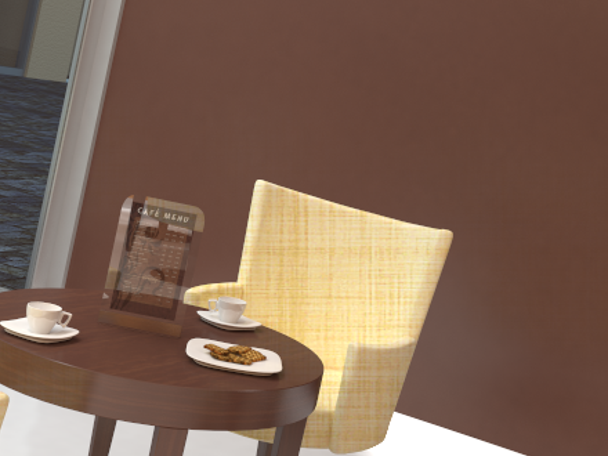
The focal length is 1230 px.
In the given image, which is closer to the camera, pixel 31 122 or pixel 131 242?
pixel 131 242

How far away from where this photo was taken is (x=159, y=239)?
3167mm

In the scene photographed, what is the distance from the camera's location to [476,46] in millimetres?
4923

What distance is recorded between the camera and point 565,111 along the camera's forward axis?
4.75 m

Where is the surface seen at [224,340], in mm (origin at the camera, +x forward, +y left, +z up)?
(3260, 202, -289)

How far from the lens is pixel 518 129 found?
4847 millimetres

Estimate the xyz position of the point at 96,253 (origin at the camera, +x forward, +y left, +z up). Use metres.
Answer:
(5.73, 0.94, -0.11)

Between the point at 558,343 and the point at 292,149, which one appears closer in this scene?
the point at 558,343

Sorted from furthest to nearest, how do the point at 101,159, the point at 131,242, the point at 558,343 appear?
the point at 101,159 → the point at 558,343 → the point at 131,242

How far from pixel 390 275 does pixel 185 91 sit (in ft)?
6.14

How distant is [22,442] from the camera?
4.26m

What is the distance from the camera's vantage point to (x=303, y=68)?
527 cm

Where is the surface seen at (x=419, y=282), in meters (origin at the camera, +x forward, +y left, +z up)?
(3.81, -0.36, -0.17)

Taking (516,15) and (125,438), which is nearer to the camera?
(125,438)

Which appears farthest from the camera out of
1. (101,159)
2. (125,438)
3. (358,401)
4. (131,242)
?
(101,159)

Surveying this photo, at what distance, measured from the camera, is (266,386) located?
2902mm

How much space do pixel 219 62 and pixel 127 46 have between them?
0.47 metres

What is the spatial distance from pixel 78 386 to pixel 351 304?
1484 millimetres

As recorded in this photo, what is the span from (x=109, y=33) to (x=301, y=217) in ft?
6.34

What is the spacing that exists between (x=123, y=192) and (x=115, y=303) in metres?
2.52

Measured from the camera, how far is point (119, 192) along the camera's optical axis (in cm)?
567

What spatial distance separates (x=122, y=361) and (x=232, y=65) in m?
2.73

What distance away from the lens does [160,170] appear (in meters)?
5.58
